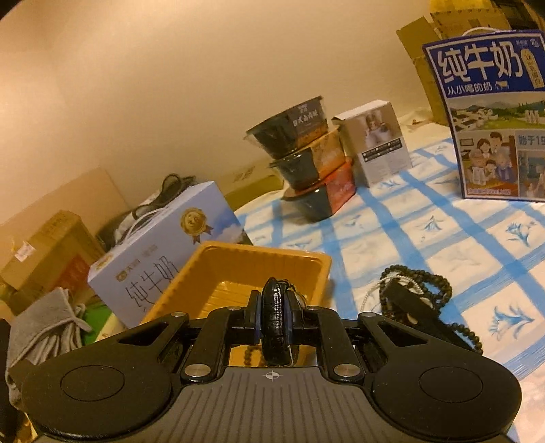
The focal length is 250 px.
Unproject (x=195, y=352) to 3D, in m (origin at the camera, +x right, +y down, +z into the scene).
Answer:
(-0.022, 0.033, 0.064)

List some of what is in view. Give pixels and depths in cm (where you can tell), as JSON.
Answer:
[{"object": "checked desk", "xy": [442, 238], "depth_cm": 32.2}, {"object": "black watch strap", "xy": [274, 326]}]

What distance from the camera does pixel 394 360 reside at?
0.057 meters

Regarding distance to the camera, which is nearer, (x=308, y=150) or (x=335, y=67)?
(x=308, y=150)

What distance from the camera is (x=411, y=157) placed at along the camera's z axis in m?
0.613

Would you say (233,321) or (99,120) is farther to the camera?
(99,120)

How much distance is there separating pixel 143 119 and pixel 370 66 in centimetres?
113.0

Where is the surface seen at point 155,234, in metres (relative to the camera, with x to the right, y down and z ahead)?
(-0.181, -0.002, 0.365)

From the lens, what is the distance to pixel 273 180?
2.814 ft

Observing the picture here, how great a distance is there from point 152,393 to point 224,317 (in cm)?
4.2

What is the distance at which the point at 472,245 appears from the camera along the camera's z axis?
0.911ft

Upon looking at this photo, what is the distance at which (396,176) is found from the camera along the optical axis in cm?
56.0

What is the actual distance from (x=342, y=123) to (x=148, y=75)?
103.0cm

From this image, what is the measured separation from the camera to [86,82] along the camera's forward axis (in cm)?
94.6

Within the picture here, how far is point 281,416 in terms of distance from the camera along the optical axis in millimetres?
43

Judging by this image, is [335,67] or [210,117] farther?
[210,117]

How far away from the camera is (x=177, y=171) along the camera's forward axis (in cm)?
122.1

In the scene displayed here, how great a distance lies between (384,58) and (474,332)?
1187mm
